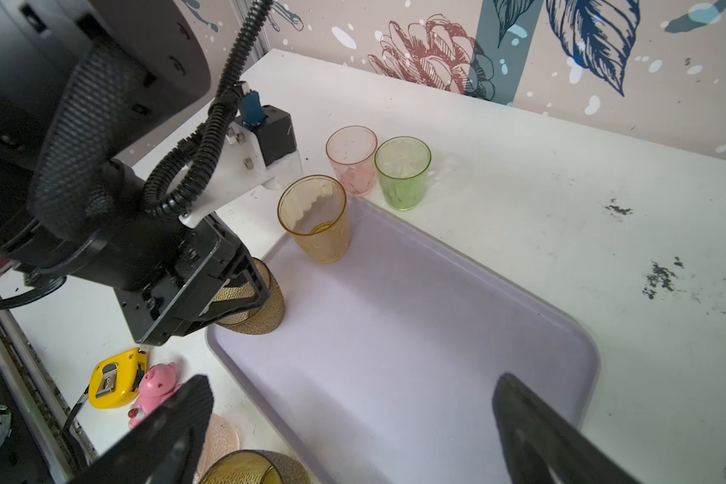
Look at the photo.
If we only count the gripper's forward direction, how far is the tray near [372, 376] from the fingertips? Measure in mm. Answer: Close to 150mm.
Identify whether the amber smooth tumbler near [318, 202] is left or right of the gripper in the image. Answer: Left!
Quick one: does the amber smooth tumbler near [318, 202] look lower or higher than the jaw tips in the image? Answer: The amber smooth tumbler near [318, 202] is higher in the image.
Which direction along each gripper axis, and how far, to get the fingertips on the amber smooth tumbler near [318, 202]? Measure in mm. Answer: Shift 43mm left, 67mm down and 304mm forward.
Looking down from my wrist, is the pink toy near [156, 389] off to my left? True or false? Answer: true
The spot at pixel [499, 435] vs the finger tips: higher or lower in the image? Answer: In the image, the spot at pixel [499, 435] appears lower than the finger tips.
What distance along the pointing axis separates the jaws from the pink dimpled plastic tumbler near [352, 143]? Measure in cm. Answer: It's 38.2cm.
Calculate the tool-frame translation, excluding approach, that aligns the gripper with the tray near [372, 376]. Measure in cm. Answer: Go 2.5cm right and 19.6cm down.
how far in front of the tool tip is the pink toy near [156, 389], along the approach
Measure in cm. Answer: Approximately 14.8cm.
